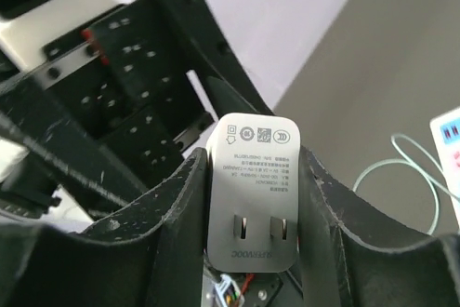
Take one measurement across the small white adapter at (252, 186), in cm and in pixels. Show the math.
Actual size ≈ 5.3 cm
Endpoints: (252, 272), (253, 115)
Size in the image = √((253 − 252)² + (272 − 115)²) = 157 px
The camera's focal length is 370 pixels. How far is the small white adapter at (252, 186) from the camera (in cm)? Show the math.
Depth = focal length × actual size ÷ size in the image = 370 × 5.3 ÷ 157 = 12.5 cm
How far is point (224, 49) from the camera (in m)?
0.200
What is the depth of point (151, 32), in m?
0.197
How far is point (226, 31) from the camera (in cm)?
85.7
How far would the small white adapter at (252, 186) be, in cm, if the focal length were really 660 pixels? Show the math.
Depth = focal length × actual size ÷ size in the image = 660 × 5.3 ÷ 157 = 22.3 cm
